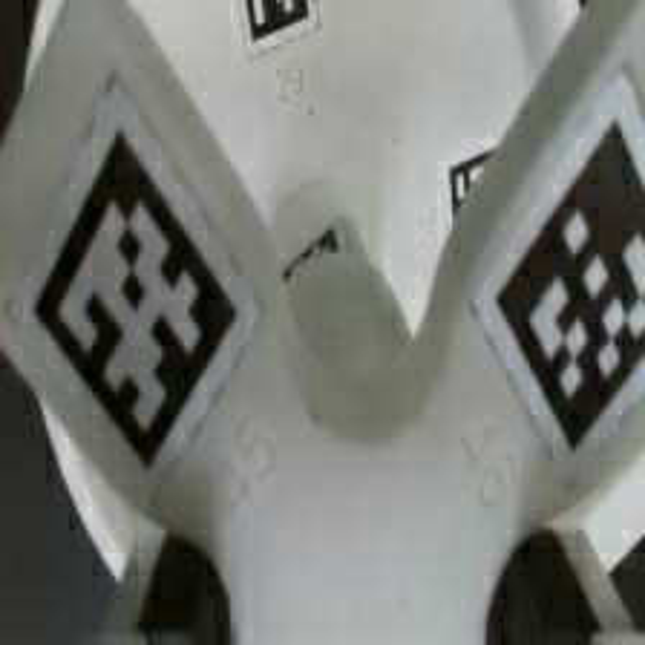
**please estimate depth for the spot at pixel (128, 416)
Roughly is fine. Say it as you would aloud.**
Six centimetres.

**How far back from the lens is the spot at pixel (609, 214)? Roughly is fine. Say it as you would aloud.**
Six centimetres.

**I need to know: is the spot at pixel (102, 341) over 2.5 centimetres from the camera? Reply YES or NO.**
YES.

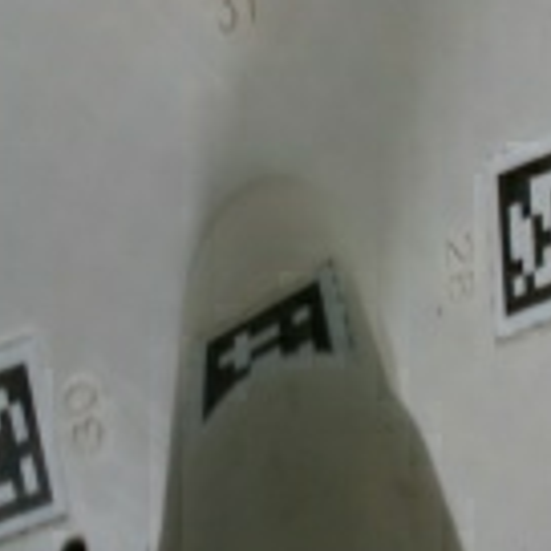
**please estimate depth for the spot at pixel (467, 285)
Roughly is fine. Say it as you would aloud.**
Fourteen centimetres.

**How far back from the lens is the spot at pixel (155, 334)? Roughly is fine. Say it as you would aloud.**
Thirteen centimetres.

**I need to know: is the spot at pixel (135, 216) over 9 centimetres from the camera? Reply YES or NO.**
YES.

